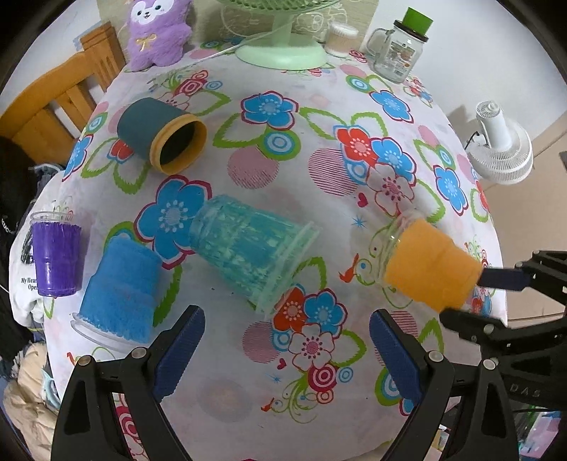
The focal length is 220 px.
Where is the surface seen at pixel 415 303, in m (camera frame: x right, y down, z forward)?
(0.141, 0.061, 0.200)

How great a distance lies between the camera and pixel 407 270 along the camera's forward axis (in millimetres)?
144

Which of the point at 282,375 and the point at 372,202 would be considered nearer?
the point at 282,375

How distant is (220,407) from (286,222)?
17.2 cm

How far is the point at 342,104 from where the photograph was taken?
0.263m

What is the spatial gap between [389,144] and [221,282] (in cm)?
27.3

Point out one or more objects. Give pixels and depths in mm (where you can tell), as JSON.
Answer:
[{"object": "purple cup", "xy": [57, 254]}, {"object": "blue cup", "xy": [118, 287], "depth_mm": 119}, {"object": "orange cup", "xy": [425, 262], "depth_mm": 134}, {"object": "teal cup", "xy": [255, 244], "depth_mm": 128}]

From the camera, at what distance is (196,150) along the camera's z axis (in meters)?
0.207

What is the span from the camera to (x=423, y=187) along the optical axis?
0.242 metres

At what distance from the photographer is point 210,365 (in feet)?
0.533

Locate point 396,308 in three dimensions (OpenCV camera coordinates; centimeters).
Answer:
(11.4, 6.3, 19.6)

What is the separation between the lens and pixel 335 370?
174 millimetres

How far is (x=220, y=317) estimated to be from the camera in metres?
0.175

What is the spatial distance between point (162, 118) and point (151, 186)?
0.245ft

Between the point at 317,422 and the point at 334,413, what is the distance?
1.9cm

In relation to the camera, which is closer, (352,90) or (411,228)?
(411,228)

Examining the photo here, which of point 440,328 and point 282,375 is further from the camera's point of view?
point 440,328

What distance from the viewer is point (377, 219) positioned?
218mm
